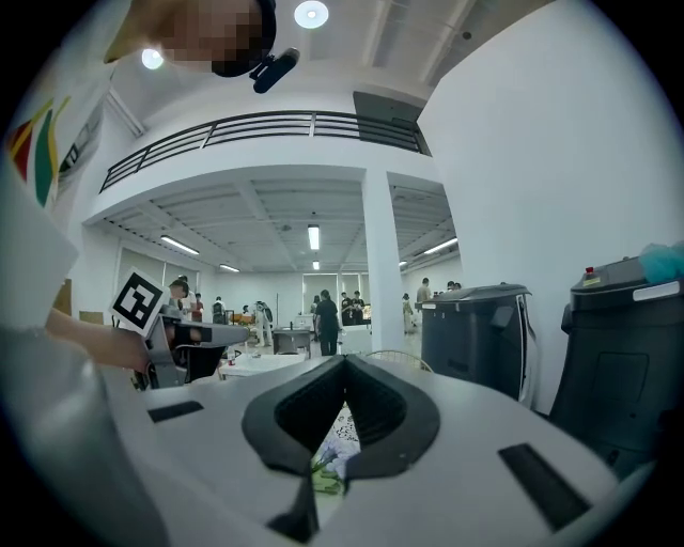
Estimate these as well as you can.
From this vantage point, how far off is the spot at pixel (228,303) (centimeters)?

449.0 centimeters

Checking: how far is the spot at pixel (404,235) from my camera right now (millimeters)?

3932 millimeters

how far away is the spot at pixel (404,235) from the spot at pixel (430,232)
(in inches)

25.4 inches

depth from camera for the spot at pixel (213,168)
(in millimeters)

1237 millimeters

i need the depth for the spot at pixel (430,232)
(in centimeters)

367.0 centimeters

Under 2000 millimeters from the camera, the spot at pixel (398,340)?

yes

